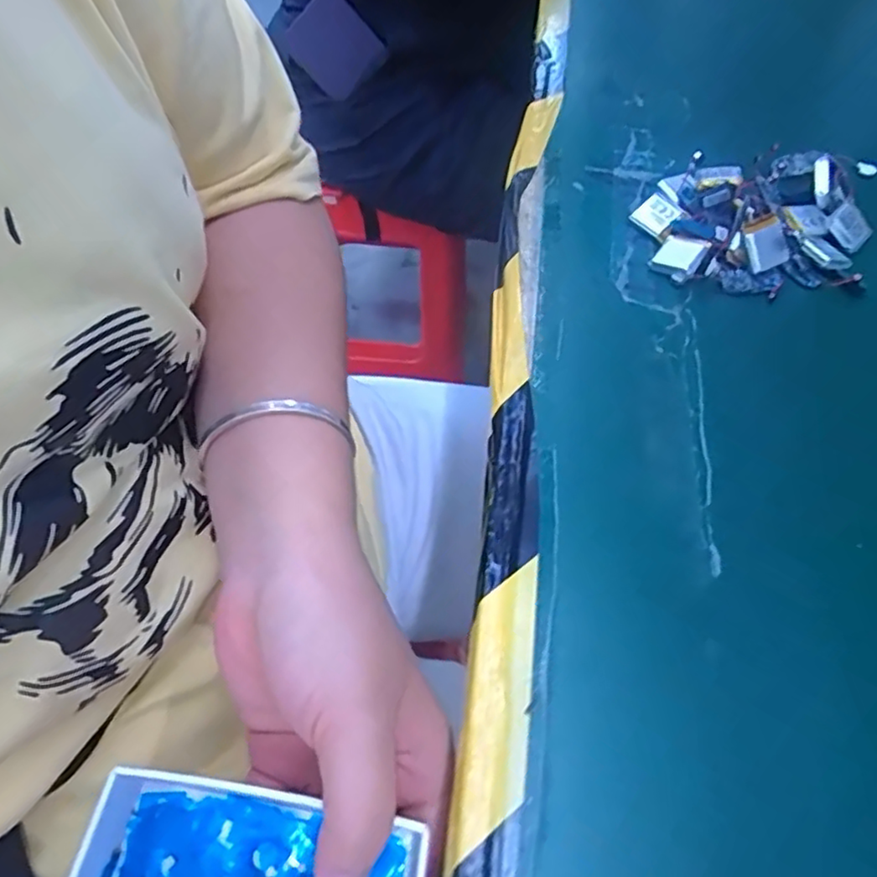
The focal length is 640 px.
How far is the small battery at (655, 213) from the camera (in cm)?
31.7
